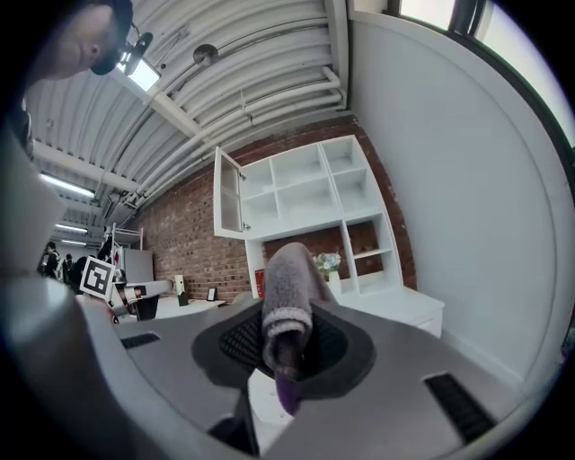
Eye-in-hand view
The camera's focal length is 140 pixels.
From the camera, point (285,129) is more distant than point (376,287) by 0.69 m.
Looking through the camera, point (393,267) is about 0.75 m away.
Point (316,130) is at a depth of 1.35 m.
The distance of point (393,267) from point (376,287) is about 0.17 m.
In this image, point (206,297) is behind point (323,236) by roughly 0.18 m.
Seen from the camera, point (281,182) lies at a depth of 1.22 m.
